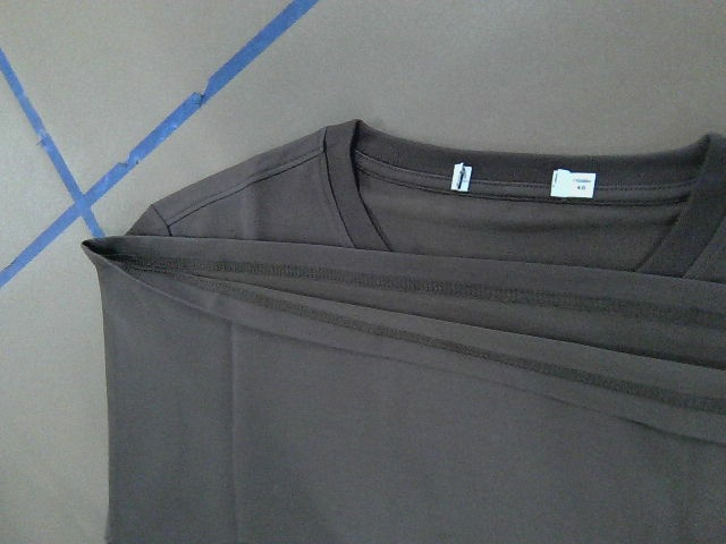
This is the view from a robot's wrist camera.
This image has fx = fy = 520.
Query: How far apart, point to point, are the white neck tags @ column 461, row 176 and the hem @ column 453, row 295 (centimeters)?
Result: Estimated: 6.3cm.
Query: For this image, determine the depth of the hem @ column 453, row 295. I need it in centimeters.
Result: I'd say 28.2cm.
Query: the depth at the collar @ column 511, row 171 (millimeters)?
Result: Looks like 263mm.
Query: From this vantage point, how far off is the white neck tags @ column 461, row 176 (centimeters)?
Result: It's 27.0cm away.
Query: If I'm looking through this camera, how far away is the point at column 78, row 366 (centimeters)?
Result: I'd say 39.5cm.
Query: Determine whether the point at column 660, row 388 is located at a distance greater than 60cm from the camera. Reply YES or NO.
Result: NO
